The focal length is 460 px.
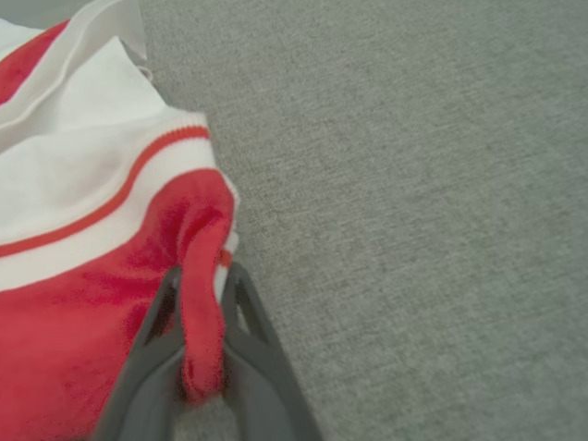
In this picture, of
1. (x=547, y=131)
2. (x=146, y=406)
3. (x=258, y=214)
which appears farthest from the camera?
(x=547, y=131)

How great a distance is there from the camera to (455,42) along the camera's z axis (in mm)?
195

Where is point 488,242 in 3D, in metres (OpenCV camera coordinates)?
(0.049, 0.006, 0.132)

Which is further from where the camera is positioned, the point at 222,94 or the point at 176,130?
the point at 222,94

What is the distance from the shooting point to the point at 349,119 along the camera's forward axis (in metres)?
0.165

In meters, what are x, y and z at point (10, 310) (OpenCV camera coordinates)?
(-0.073, 0.023, 0.105)

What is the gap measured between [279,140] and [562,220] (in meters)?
0.082

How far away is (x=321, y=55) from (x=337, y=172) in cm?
6.8

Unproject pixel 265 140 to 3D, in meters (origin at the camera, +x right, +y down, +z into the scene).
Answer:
(-0.010, -0.027, 0.159)

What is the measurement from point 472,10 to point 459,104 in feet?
0.217

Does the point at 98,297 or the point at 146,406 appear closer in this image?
the point at 146,406

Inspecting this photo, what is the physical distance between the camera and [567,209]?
139 millimetres

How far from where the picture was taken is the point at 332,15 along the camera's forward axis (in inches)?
8.48

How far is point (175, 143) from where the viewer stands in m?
0.104

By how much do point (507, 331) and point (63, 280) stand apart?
0.108 meters

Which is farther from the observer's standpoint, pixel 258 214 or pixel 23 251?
pixel 258 214

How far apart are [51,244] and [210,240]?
0.169 feet

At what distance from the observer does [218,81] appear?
0.185m

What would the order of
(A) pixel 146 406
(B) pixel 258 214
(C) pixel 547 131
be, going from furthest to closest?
(C) pixel 547 131 > (B) pixel 258 214 > (A) pixel 146 406

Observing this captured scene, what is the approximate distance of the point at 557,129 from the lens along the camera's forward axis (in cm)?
15.9

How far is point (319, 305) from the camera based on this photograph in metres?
0.119

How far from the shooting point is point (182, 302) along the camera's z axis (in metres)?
0.083

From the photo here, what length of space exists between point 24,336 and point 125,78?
85mm
